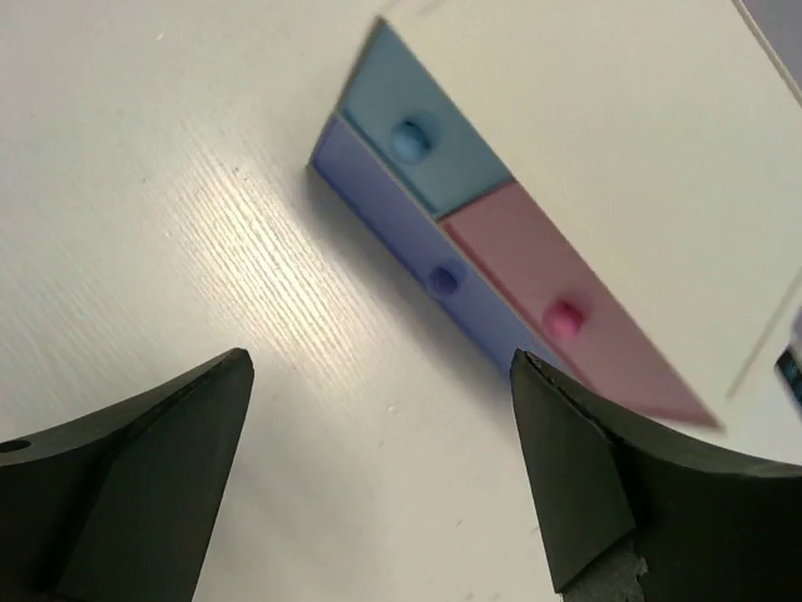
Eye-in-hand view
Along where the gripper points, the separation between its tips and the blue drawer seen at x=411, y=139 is ten centimetres.
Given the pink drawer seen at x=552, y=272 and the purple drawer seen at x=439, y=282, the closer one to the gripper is the pink drawer.
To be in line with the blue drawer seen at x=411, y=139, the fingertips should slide one centimetre to the right.
